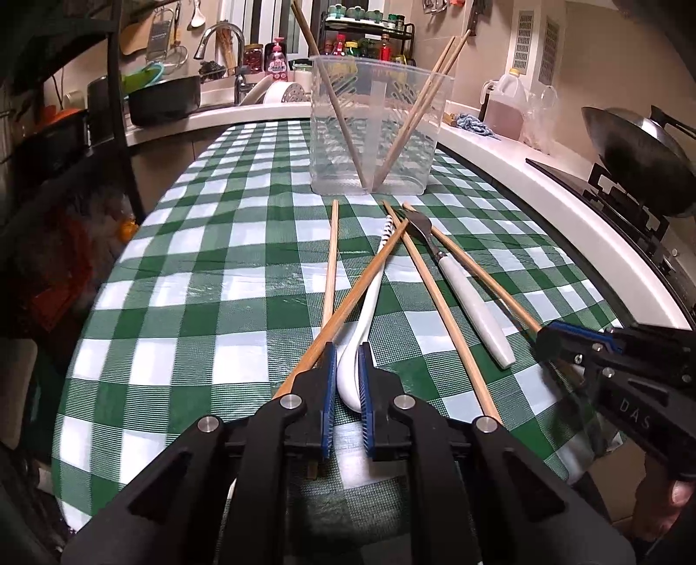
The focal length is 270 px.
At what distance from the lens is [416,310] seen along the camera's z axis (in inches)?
6.69

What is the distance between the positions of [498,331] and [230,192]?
29.8 cm

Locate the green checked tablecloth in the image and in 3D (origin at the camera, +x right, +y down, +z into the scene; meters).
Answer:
[195, 283], at (-0.110, 0.000, 0.171)

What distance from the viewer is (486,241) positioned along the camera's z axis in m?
0.244

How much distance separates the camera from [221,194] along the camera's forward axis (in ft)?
0.896

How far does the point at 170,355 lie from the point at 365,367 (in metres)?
0.114

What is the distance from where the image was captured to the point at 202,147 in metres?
0.593

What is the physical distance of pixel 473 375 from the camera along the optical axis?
0.438 feet

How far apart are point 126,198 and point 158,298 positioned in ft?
2.384

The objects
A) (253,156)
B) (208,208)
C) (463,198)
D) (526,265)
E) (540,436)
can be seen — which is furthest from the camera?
(253,156)

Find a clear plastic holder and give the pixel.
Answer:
[373, 126]

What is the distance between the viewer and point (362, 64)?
19.1 centimetres

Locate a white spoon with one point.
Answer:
(358, 339)

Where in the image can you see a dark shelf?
[65, 130]

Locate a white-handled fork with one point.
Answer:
(470, 304)

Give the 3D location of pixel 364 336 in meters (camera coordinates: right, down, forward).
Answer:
(0.009, 0.030, 0.146)

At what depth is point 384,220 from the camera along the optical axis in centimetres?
25.1

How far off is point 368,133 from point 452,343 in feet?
0.729

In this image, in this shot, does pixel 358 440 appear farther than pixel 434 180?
No

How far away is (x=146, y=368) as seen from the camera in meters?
0.118

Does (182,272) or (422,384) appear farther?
(182,272)

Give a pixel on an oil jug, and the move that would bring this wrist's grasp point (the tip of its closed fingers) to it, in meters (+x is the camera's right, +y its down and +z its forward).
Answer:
(506, 104), offset (0.488, -0.585, 0.448)

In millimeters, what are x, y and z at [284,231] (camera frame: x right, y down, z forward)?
(-55, -44, 224)
